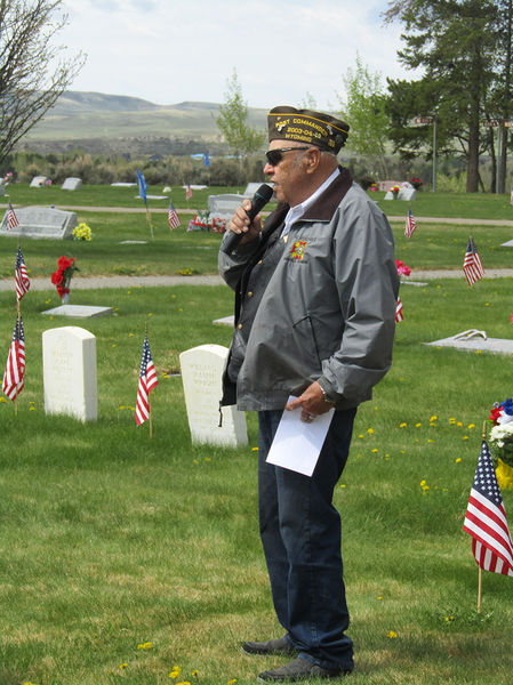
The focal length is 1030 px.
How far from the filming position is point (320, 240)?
3.79 m

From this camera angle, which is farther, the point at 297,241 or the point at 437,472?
the point at 437,472

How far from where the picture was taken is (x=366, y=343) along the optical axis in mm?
3660

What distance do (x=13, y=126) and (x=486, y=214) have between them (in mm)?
22637

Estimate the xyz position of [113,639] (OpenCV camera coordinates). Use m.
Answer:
(-0.65, 1.35, 4.68)

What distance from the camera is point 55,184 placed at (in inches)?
2315

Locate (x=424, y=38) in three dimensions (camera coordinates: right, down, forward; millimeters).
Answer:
(10074, -18263, 61844)

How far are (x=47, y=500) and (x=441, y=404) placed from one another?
435 centimetres

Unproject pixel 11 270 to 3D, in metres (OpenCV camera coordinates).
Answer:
(-4.96, -1.47, 20.92)

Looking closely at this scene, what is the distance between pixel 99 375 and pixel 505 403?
16.5 ft

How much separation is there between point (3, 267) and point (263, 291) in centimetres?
1799

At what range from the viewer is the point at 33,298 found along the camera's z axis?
16.4 meters

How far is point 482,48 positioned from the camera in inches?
2318

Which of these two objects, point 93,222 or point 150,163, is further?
point 150,163

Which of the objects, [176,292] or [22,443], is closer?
[22,443]

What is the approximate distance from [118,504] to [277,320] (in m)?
3.41

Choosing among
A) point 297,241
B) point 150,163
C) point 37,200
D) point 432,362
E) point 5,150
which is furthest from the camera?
point 150,163

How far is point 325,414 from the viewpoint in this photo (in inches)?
152

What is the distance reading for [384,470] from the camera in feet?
24.7

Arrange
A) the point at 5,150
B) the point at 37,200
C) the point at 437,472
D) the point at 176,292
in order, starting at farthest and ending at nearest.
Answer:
the point at 37,200
the point at 5,150
the point at 176,292
the point at 437,472

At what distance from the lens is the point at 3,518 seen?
6.60 m

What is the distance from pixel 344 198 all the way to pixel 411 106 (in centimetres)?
5835

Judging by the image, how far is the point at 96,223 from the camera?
3247cm
